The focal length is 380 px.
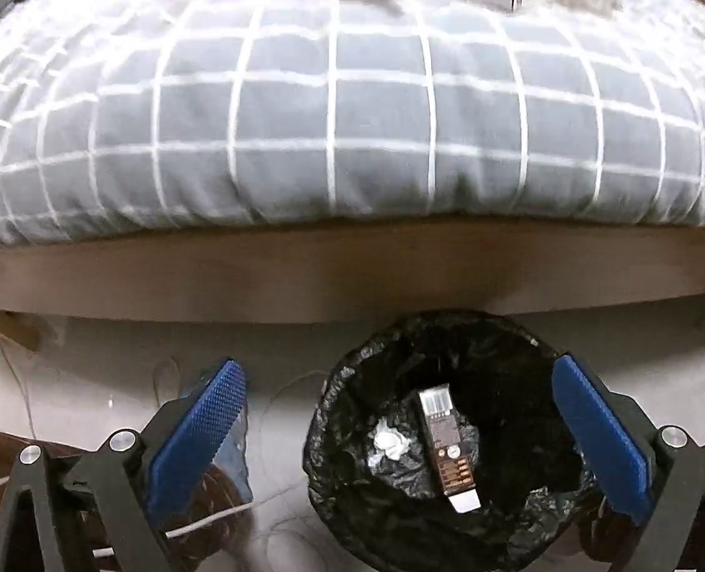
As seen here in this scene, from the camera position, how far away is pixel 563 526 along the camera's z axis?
0.281 m

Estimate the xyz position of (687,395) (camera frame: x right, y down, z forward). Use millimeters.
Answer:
(675, 247, 541)

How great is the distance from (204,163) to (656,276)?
42.1cm

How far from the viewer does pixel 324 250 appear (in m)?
0.261

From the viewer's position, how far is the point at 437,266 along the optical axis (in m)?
0.286

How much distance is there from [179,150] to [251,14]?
0.097m

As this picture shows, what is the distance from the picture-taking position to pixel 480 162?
173 millimetres

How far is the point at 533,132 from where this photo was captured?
0.166 m

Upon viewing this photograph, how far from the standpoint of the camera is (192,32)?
0.176 metres

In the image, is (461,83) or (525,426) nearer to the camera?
(461,83)

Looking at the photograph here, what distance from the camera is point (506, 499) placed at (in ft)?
1.244

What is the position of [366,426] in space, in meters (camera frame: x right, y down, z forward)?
(0.014, 0.175, 0.455)

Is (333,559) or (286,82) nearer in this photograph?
(286,82)

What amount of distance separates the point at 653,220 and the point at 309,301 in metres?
0.286

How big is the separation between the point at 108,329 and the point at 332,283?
0.611 meters

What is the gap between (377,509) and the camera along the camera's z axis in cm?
38.0

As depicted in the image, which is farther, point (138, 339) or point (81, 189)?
point (138, 339)

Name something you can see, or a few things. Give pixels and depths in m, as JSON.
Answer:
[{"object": "black liner", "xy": [525, 551], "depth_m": 0.276}, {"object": "crumpled white tissue", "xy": [391, 438], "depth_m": 0.532}, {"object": "grey checked duvet", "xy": [400, 114], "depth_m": 0.168}, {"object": "brown wrapper", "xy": [450, 448], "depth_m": 0.469}]
